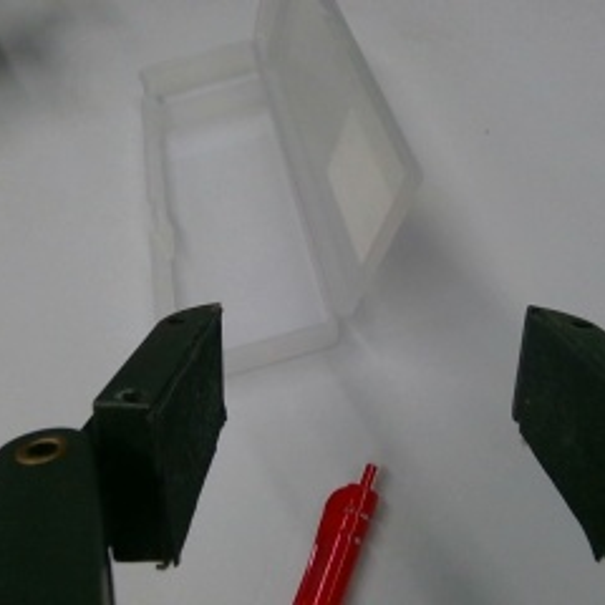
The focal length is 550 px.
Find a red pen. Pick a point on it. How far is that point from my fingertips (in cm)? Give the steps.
Where the fingertips would meet: pixel (360, 334), depth ≈ 11.2 cm
Red pen: pixel (351, 500), depth ≈ 18.7 cm
Forward = object depth - fingertip depth = 18.7 - 11.2 = 7.5 cm
Right of the fingertips ≈ 0.3 cm
Down from the fingertips ≈ 6.1 cm
Straight-line distance = √(forward² + right² + down²) = √(7.5² + 0.3² + 6.1²) = 9.7 cm
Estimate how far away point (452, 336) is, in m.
0.222
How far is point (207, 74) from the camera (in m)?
0.342
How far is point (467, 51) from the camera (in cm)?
32.4
